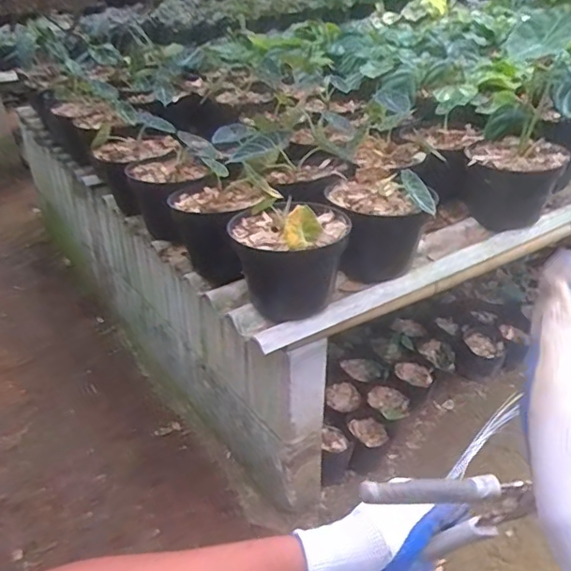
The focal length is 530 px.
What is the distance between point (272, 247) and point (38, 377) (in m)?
0.893

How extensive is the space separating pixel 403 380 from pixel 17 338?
1.045m

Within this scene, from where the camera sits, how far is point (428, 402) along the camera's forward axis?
1.201 meters

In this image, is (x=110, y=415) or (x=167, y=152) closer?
(x=167, y=152)

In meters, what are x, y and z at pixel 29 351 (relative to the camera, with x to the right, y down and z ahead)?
(-0.681, 0.175, 1.402)

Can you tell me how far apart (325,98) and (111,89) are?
21.66 inches

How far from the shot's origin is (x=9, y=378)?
131.6 centimetres

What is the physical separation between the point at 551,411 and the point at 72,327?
150.7cm

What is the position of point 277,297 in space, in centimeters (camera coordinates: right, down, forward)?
(-1.1, 1.8, 79.0)

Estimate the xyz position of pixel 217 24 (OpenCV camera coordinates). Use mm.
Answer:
(-311, -1199, 2447)

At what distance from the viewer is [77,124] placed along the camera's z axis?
1241 millimetres

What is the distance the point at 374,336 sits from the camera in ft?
4.215

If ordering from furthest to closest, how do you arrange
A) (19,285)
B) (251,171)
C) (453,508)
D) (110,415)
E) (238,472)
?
(19,285) → (110,415) → (238,472) → (251,171) → (453,508)

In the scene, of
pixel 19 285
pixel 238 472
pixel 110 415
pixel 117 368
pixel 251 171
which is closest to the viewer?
pixel 251 171

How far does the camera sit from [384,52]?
1.311 meters

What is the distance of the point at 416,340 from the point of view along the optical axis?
4.071 ft

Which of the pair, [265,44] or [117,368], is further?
[265,44]

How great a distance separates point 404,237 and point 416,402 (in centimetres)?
51.9

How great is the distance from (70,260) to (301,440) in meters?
1.146

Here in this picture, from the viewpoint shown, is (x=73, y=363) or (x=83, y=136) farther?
(x=73, y=363)

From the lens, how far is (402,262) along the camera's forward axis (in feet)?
2.846

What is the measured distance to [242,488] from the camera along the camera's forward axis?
1.062m

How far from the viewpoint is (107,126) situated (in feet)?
3.692
